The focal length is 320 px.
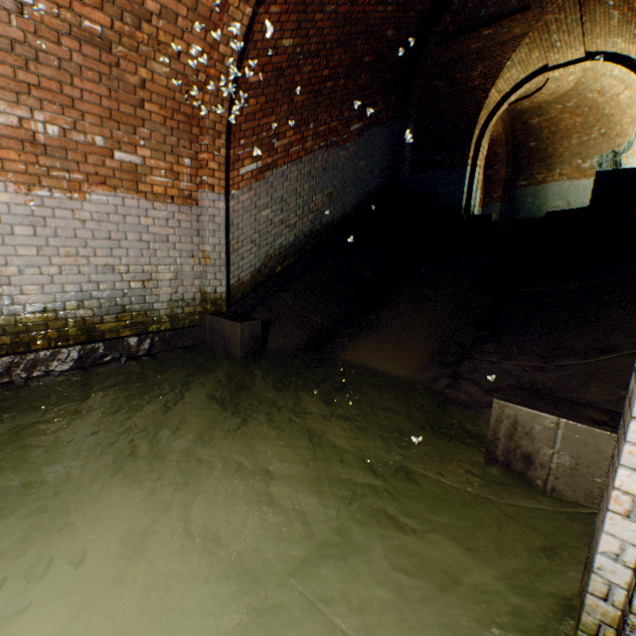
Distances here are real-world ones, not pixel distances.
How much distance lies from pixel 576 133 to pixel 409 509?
15479 millimetres

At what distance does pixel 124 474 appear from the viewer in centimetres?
250

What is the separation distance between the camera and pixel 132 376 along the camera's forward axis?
3.50 m

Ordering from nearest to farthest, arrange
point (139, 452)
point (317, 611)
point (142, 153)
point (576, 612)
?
1. point (576, 612)
2. point (317, 611)
3. point (139, 452)
4. point (142, 153)

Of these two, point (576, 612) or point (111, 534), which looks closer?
point (576, 612)

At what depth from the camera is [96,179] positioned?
3.29 m

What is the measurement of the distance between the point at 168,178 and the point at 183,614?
4.00 m

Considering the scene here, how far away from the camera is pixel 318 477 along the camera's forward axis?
2.54 m

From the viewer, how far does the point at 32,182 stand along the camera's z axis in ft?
9.66

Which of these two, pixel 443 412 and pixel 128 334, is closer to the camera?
pixel 443 412

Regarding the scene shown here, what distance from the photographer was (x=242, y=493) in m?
2.35

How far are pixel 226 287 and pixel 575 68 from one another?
11738mm

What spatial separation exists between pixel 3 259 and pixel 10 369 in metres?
1.01

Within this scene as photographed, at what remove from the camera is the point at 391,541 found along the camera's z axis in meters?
1.84

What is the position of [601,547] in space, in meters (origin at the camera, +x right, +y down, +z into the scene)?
(0.96, 0.77, 1.07)

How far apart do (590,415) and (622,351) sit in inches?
46.3

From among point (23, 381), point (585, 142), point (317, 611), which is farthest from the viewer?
point (585, 142)

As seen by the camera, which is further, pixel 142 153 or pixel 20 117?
pixel 142 153

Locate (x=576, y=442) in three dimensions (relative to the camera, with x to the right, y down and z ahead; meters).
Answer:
(1.42, 0.68, 1.74)

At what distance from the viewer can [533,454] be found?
1.89 meters

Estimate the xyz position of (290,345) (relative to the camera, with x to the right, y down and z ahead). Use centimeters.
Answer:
(-37, 37, 434)

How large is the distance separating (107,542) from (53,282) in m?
2.53

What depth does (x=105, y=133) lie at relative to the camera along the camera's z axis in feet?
10.7
